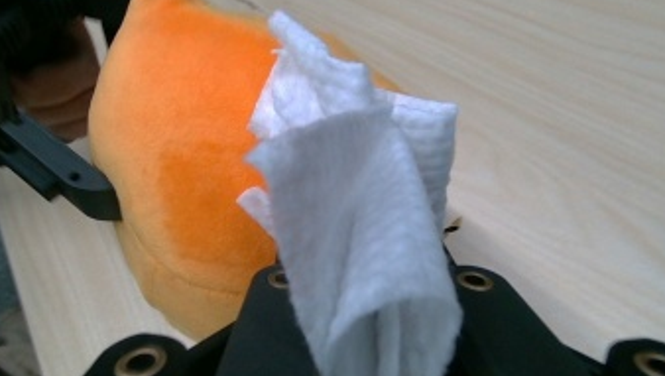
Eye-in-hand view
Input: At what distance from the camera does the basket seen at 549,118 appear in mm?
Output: I can't see the basket here.
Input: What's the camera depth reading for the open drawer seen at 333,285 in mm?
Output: This photo doesn't show any open drawer.
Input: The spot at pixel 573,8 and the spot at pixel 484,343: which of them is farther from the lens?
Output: Looks like the spot at pixel 573,8.
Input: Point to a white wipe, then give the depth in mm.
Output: 359,227, 65 millimeters
